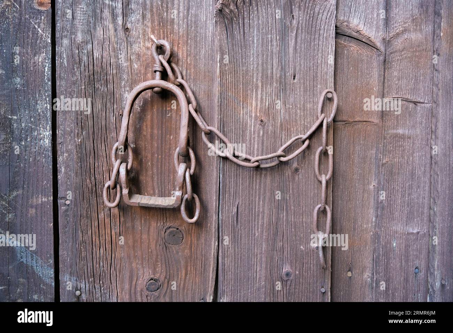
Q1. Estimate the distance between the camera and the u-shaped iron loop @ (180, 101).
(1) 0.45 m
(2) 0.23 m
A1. 1

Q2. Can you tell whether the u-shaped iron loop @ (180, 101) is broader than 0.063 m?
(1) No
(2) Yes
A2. 2

